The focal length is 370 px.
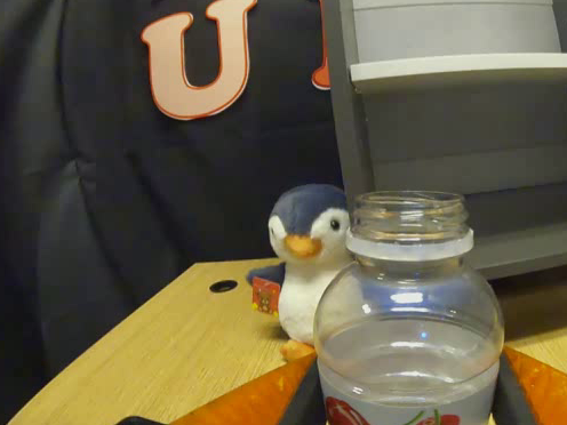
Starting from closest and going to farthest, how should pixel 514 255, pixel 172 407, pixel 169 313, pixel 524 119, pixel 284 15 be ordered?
pixel 514 255 → pixel 172 407 → pixel 524 119 → pixel 169 313 → pixel 284 15

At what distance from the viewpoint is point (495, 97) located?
1.598 ft

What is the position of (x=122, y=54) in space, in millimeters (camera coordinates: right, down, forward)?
(-488, -458, 867)

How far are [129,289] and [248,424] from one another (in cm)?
97.4

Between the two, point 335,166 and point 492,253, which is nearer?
point 492,253

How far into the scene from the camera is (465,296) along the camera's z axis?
0.101 m

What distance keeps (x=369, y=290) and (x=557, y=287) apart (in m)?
0.481

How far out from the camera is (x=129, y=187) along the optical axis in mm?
971

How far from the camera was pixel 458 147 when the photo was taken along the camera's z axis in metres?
0.526

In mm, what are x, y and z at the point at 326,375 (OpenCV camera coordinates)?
(10, 62, 114)

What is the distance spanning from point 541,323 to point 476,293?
0.380 meters

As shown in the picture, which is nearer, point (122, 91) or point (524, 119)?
point (524, 119)

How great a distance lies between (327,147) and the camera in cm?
78.2

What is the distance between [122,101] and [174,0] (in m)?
0.325

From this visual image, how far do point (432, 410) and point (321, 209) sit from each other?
12.06 inches

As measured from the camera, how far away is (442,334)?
0.319 ft

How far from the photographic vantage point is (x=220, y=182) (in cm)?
87.3

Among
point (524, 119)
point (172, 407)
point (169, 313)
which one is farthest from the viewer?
point (169, 313)

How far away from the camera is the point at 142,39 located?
84.1 centimetres

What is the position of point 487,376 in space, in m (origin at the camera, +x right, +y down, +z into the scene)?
(0.060, 0.063, 0.095)

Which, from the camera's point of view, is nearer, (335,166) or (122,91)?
(335,166)

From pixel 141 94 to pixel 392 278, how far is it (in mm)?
955

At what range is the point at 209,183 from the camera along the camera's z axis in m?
0.884
